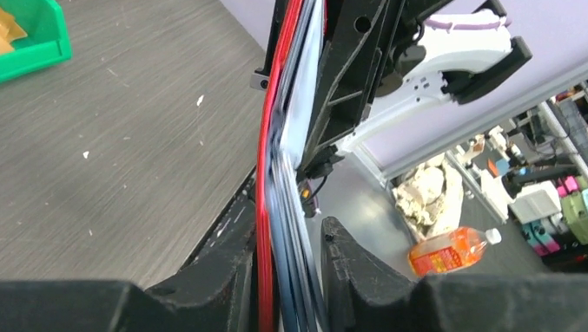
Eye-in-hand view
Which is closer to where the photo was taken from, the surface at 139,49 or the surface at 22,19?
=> surface at 22,19
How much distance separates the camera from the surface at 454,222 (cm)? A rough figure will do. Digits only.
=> 103
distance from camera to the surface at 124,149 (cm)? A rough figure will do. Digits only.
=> 53
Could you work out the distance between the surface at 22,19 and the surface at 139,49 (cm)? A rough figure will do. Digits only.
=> 17
